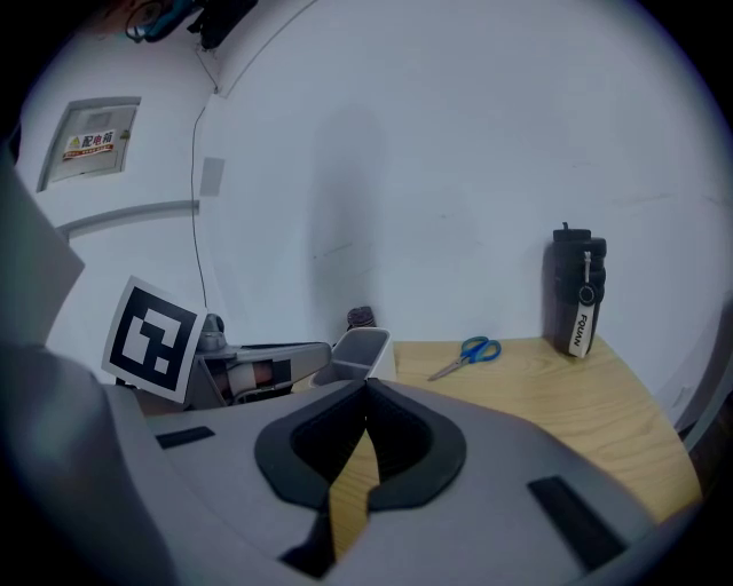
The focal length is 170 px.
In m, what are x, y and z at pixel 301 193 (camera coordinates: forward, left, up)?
(0.408, 0.175, 0.265)

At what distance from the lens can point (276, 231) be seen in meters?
0.490

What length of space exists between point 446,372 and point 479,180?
33.2 centimetres

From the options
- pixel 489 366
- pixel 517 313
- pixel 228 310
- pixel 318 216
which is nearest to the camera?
pixel 489 366

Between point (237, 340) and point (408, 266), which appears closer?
point (408, 266)

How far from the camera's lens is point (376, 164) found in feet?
0.999

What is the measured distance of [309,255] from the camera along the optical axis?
1.483 ft

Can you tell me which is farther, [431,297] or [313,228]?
[313,228]

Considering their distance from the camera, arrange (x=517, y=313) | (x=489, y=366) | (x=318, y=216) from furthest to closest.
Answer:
(x=318, y=216) > (x=517, y=313) > (x=489, y=366)

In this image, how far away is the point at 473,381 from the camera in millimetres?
224

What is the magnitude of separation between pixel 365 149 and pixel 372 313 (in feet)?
1.179

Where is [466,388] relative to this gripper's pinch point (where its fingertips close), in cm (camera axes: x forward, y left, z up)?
(11.0, -15.3, -8.7)

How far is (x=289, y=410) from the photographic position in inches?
2.55

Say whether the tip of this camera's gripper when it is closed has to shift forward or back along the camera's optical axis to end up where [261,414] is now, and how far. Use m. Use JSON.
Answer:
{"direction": "back", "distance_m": 0.049}

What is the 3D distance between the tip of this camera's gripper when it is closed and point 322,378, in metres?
0.156

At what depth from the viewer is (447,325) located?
335 millimetres

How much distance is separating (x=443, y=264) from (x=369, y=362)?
22.6 cm

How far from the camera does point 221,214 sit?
663 mm

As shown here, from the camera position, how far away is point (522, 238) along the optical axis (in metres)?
0.229

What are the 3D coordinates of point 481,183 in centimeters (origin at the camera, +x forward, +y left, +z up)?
(23.5, -19.4, 18.7)

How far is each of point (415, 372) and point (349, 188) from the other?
39.6 centimetres

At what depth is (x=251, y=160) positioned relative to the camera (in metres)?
0.470

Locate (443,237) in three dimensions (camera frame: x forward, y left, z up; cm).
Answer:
(29.2, -13.8, 10.2)

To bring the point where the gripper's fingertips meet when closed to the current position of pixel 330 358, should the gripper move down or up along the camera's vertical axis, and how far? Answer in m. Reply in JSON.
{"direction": "down", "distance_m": 0.021}

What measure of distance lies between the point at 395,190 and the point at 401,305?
234 millimetres

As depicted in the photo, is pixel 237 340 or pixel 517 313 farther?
pixel 237 340

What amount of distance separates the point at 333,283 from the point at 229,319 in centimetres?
71.0
